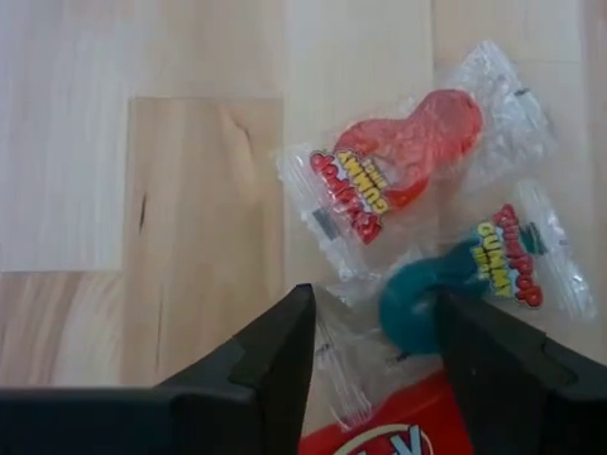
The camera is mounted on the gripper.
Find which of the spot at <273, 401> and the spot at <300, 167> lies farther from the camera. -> spot at <300, 167>
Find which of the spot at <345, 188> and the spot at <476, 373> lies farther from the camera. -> spot at <345, 188>
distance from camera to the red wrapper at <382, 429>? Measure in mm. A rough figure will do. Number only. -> 98
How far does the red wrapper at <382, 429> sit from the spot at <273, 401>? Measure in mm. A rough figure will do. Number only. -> 46
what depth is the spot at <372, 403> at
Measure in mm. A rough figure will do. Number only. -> 100
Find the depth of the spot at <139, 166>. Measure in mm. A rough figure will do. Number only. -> 113
